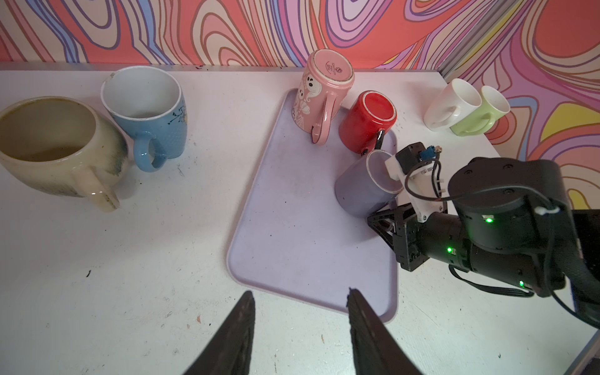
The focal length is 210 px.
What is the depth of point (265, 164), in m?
0.371
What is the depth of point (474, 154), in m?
0.563
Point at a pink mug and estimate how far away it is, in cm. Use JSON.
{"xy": [328, 77], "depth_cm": 33.4}
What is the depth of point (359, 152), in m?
0.444
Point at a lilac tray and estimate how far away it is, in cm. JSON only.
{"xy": [305, 252], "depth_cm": 32.7}
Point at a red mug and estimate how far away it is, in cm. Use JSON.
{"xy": [372, 116], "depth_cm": 37.7}
